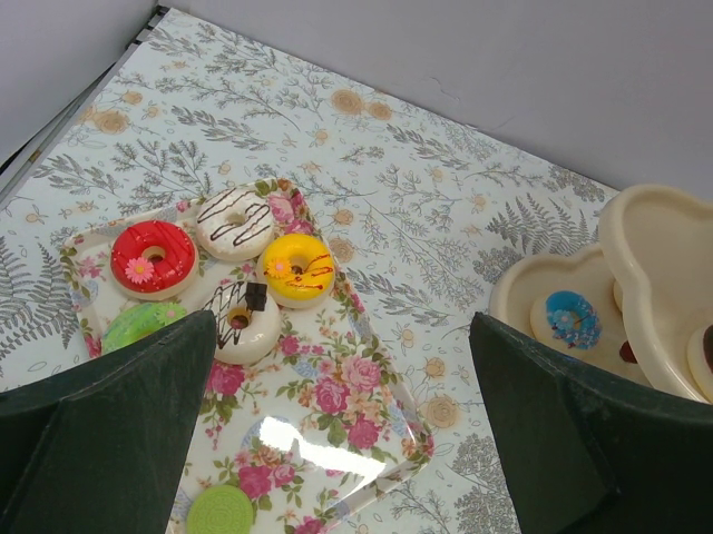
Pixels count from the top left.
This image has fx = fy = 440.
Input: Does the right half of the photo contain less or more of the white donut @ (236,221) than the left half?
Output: Less
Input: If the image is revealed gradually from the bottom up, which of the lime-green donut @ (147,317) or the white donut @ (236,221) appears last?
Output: The white donut
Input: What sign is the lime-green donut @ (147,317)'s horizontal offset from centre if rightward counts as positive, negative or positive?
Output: Negative
